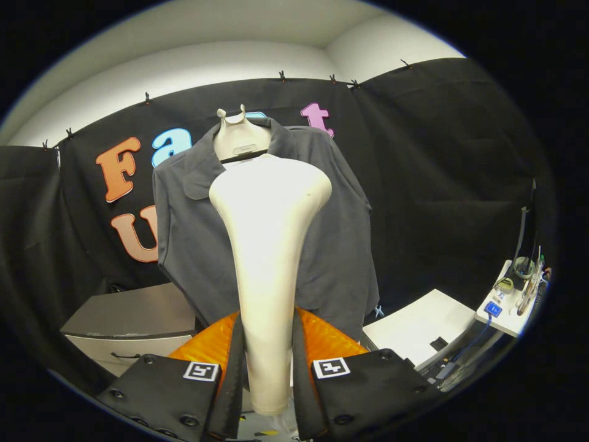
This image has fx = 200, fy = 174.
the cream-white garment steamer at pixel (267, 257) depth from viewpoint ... 11 cm
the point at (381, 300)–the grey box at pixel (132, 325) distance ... 153 cm
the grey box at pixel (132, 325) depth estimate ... 32 cm
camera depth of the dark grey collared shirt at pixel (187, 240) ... 34 cm
